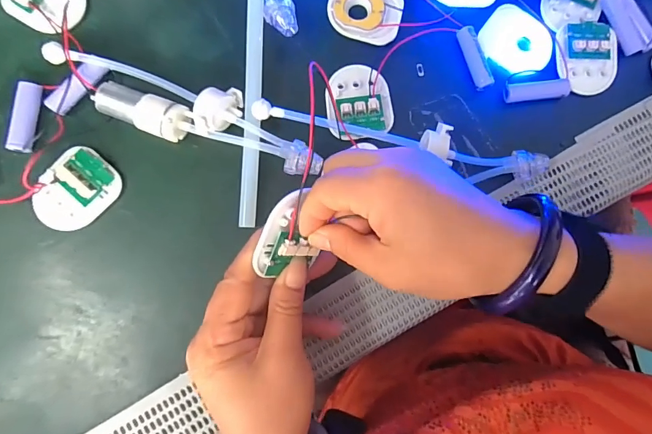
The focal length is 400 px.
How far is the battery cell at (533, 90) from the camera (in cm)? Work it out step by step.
Edge pixels: (504, 94), (570, 87)
Real size ≈ 5.2 cm
Size in the image = √((570 - 504)² + (94 - 87)²) = 66 px
Distance from the camera = focal length × real size / size in the image = 400 × 5.2 / 66 = 31.5 cm
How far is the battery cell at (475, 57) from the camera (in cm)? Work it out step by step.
Edge pixels: (462, 27), (485, 87)
Real size ≈ 5.1 cm
Size in the image = √((485 - 462)² + (87 - 27)²) = 64 px
Distance from the camera = focal length × real size / size in the image = 400 × 5.1 / 64 = 31.9 cm
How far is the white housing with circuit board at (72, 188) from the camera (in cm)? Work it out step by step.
Edge pixels: (105, 159), (42, 223)
Real size ≈ 6.4 cm
Size in the image = √((105 - 42)² + (223 - 159)²) = 90 px
Distance from the camera = focal length × real size / size in the image = 400 × 6.4 / 90 = 28.4 cm
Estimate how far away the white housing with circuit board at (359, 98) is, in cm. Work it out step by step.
Edge pixels: (325, 97), (391, 98)
Real size ≈ 5.0 cm
Size in the image = √((391 - 325)² + (98 - 97)²) = 66 px
Distance from the camera = focal length × real size / size in the image = 400 × 5.0 / 66 = 30.3 cm
